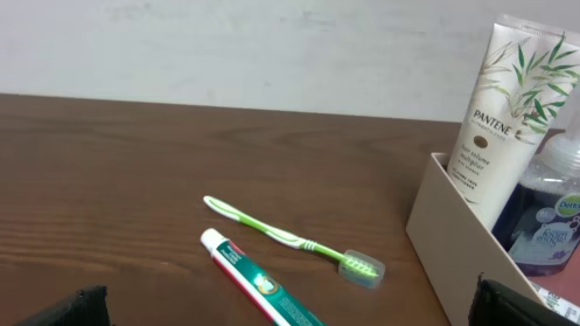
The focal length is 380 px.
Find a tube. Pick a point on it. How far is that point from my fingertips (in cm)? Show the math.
Where the fingertips would meet: pixel (277, 301), depth ≈ 9.5 cm
Tube: pixel (538, 55), depth ≈ 24.7 cm
Forward = object depth − fingertip depth = 24.7 − 9.5 = 15.2 cm
Right of the fingertips ≈ 17.0 cm
Down from the fingertips ≈ -10.7 cm
Distance = √(forward² + right² + down²) = √(15.2² + 17.0² + (-10.7)²) = 25.2 cm
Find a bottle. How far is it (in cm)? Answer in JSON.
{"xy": [564, 191], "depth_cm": 29.6}
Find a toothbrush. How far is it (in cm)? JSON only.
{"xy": [367, 274], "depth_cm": 31.4}
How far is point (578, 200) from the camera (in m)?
0.299
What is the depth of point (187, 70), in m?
0.576
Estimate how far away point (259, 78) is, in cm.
58.8
